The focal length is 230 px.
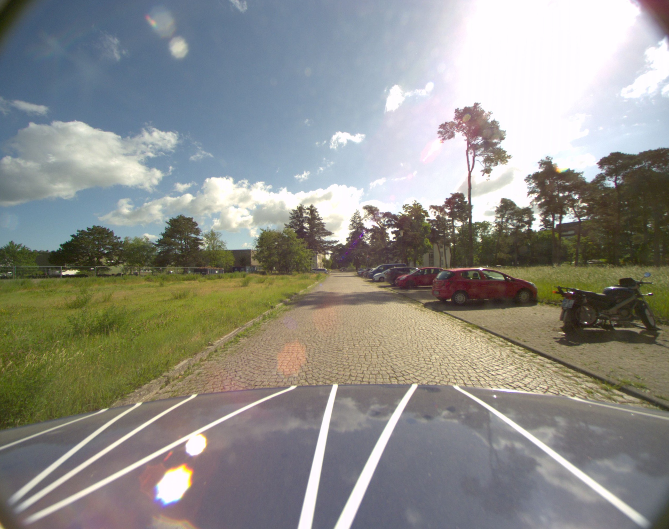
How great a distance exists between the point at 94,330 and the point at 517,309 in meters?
12.8

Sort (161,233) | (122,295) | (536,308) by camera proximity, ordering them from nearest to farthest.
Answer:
(536,308) → (122,295) → (161,233)

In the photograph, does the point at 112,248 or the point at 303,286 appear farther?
the point at 112,248

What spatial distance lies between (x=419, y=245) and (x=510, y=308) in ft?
174

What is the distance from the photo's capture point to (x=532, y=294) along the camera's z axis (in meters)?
9.18

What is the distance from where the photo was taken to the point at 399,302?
11707 millimetres

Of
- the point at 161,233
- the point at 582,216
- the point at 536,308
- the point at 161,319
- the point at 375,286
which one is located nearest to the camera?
the point at 161,319

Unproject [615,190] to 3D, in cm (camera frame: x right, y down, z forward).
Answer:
(4660, -1267, 3910)

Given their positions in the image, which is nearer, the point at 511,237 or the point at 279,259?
the point at 279,259

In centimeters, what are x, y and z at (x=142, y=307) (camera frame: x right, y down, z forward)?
(-837, 173, 1019)

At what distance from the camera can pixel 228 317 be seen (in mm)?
7021

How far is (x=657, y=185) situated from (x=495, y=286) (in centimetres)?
4864

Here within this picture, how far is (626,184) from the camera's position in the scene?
1492 inches

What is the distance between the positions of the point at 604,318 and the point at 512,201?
82517 millimetres

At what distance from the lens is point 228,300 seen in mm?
11463

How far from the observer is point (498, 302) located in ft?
30.1

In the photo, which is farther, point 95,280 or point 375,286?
point 95,280

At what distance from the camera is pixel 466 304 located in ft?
30.3

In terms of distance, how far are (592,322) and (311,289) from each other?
15.4 m

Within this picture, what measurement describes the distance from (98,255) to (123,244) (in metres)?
8.62

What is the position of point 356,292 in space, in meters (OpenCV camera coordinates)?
(1.48, 1.78, 16.84)

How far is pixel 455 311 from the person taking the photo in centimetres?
936

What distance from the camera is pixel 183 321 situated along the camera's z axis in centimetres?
692
